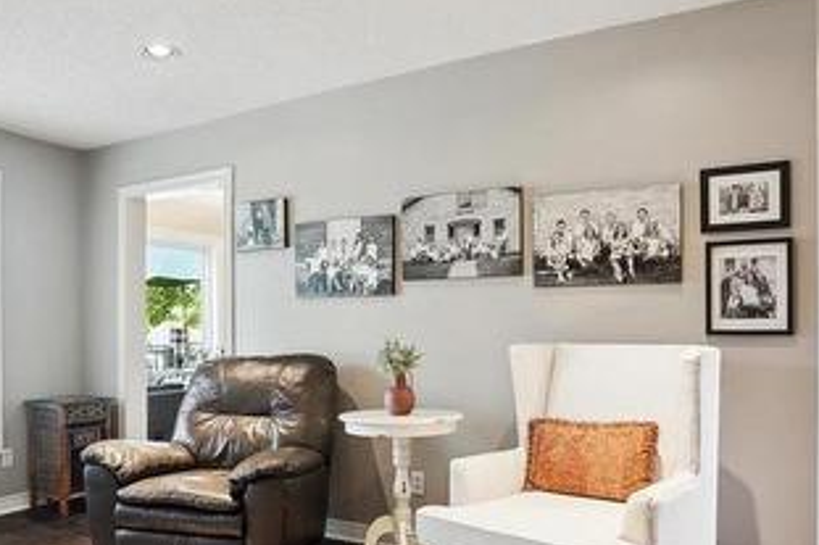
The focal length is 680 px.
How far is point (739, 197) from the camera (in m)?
2.629
